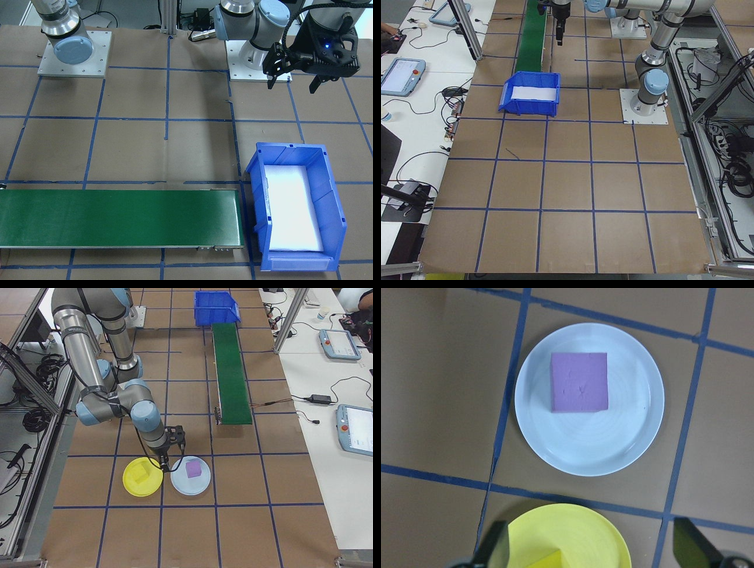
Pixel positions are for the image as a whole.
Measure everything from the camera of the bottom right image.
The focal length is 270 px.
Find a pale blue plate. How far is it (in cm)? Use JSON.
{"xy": [637, 434], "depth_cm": 35.8}
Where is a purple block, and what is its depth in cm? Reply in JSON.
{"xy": [579, 383], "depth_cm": 28.7}
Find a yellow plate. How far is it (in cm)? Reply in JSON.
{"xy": [579, 527], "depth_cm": 35.5}
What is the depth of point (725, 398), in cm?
37.3
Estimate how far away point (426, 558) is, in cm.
34.3
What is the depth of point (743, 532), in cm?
38.7
